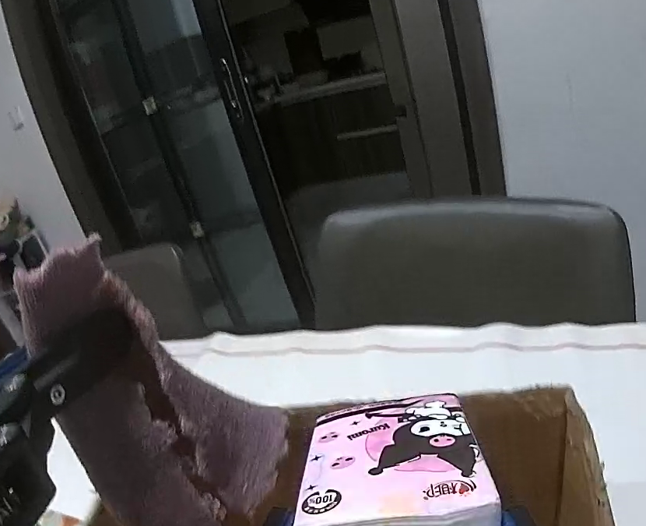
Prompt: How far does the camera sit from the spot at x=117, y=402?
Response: About 0.14 meters.

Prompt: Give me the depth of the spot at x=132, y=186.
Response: About 1.77 meters.

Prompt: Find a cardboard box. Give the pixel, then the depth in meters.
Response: x=581, y=470, 0.16 meters

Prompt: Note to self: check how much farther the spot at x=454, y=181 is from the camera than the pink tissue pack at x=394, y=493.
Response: About 1.28 meters.

